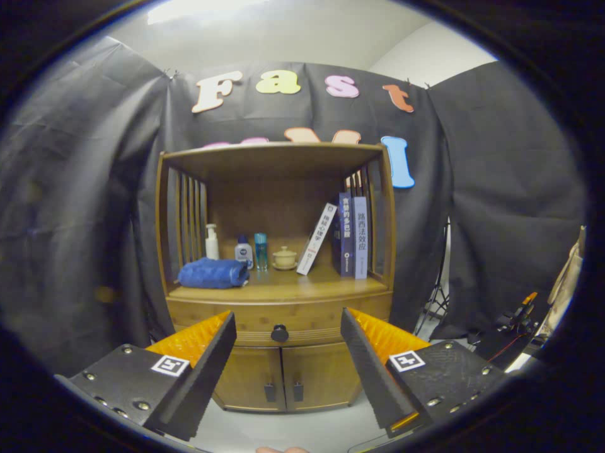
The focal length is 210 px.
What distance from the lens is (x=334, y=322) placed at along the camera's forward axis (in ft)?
1.38

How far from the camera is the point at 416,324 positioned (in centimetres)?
102.0

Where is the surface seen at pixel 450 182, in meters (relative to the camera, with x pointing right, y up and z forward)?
(0.920, 0.323, 1.005)

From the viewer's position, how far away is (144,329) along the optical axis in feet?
1.92

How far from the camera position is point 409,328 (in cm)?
100.0

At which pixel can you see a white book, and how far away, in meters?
[317, 238], 0.612 meters

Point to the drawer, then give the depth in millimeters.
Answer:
(284,316), 407 millimeters

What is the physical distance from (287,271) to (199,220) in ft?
1.19

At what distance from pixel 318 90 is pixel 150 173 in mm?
1026

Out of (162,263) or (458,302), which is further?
(458,302)

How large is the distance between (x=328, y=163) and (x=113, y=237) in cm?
84.7

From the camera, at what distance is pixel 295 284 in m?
0.53

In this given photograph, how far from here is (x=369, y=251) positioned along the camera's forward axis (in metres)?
0.55

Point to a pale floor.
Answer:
(284, 430)

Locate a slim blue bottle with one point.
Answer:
[260,251]

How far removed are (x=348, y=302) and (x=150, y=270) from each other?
0.79m

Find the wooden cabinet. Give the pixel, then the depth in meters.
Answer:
(165, 240), 0.412 meters

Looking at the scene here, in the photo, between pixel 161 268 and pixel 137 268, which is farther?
pixel 137 268

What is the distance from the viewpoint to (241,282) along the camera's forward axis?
49.3 centimetres

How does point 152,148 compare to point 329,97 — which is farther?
point 329,97

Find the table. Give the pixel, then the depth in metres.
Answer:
(284, 286), 0.504 metres

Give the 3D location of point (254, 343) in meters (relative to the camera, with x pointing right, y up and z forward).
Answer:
(-0.106, -0.309, 0.395)

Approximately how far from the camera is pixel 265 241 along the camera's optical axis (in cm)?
68.7
